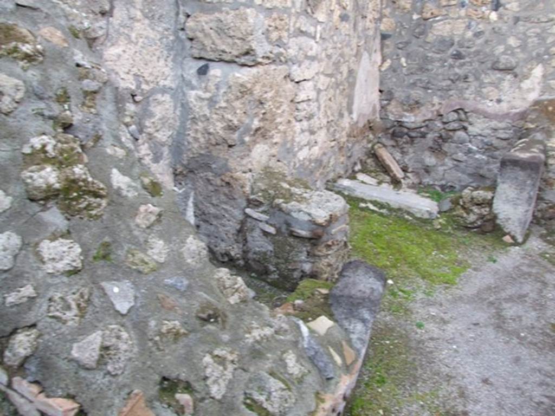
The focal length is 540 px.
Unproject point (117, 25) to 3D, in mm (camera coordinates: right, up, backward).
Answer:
(-751, 858, -2533)

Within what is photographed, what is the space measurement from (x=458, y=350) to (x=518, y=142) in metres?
2.31

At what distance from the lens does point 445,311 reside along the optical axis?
3096mm

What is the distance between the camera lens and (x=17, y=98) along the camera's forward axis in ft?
5.85

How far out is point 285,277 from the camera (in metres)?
3.04

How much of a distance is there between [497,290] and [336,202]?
48.4 inches

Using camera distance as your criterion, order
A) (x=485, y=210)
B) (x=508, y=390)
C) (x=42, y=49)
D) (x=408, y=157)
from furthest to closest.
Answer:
(x=408, y=157), (x=485, y=210), (x=508, y=390), (x=42, y=49)

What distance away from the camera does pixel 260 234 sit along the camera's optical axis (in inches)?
121

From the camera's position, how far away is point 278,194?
3.04 metres

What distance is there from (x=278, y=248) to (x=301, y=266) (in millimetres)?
163

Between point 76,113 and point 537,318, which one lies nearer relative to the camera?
point 76,113

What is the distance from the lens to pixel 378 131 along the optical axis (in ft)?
17.0

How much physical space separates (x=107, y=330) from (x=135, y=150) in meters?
1.34

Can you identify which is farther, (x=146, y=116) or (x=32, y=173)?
(x=146, y=116)

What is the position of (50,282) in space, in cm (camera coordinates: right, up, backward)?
(-68, -22, -161)

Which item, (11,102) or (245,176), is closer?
(11,102)

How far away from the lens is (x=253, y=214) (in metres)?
3.08

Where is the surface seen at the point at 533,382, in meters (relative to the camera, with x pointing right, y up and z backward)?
(1.19, -0.81, -2.51)

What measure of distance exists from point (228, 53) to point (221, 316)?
1552 millimetres

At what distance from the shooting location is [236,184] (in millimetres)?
3068

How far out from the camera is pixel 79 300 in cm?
162

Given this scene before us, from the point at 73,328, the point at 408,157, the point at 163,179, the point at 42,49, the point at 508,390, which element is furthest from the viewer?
the point at 408,157

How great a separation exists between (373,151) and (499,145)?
112 centimetres
